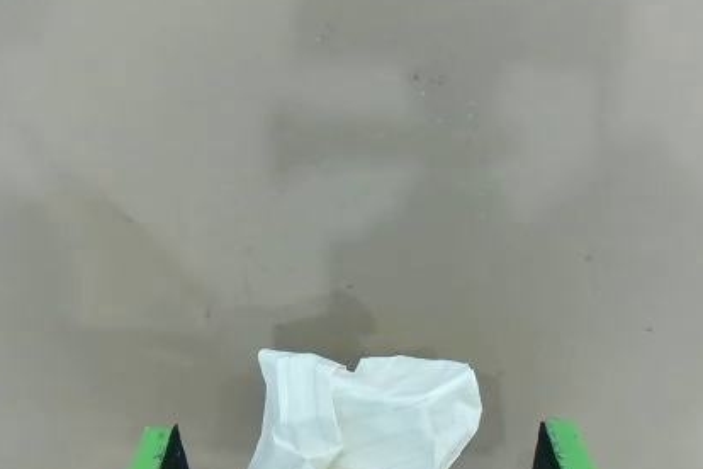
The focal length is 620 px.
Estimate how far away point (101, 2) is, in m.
0.141
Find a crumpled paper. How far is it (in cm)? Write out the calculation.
Pixel: (365, 434)
Edges: (261, 426), (466, 445)
Apparent span = √((466 − 261)² + (445 − 426)²) = 206 px
Physical span ≈ 4.8 cm
Distance = focal length × physical span / apparent span = 620 × 4.8 / 206 = 14.4 cm
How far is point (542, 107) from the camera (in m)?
0.140
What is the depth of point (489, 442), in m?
0.161
